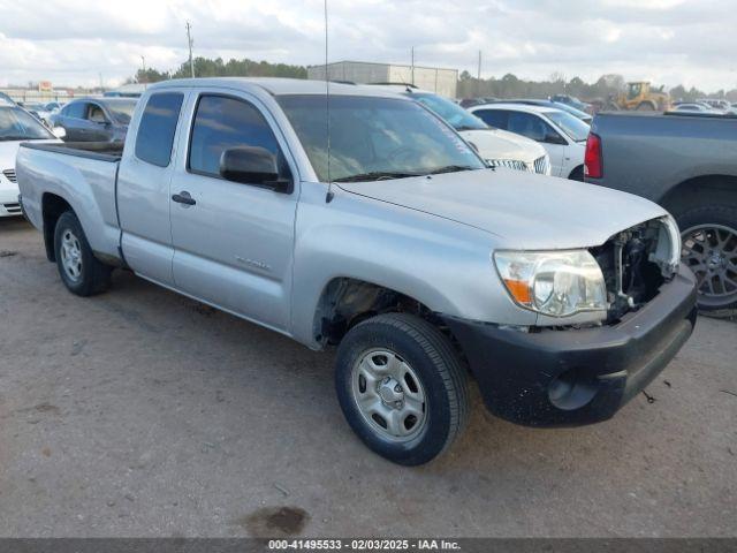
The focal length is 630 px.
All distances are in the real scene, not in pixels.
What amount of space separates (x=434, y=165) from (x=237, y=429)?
76.1 inches

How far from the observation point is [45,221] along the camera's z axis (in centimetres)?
570

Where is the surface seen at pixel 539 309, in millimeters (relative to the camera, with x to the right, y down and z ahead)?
(702, 135, 2605)

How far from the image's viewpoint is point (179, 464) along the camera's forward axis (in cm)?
309

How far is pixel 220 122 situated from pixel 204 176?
36 centimetres

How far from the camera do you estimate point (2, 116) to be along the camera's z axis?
9055 mm

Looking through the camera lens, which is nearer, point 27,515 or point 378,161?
point 27,515

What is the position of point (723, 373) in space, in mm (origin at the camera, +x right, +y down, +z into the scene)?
(2308, 632, 4125)

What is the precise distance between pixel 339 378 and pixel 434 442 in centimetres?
63

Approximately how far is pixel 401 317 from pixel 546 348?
2.35 feet

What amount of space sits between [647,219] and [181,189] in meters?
2.74

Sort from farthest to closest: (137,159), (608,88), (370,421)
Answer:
(608,88), (137,159), (370,421)

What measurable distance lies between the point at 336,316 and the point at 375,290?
0.28m

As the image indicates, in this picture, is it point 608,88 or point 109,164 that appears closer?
point 109,164

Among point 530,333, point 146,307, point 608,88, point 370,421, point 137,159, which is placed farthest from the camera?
point 608,88

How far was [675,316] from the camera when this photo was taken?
3.08m

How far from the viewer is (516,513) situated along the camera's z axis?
2.78 metres

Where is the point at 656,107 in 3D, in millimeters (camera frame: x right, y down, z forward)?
(16186, -9466, 35625)

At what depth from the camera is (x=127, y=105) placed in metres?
13.2

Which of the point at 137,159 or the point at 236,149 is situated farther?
the point at 137,159

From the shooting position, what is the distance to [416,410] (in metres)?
2.97

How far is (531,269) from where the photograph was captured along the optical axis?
8.56ft

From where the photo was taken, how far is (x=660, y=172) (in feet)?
17.0
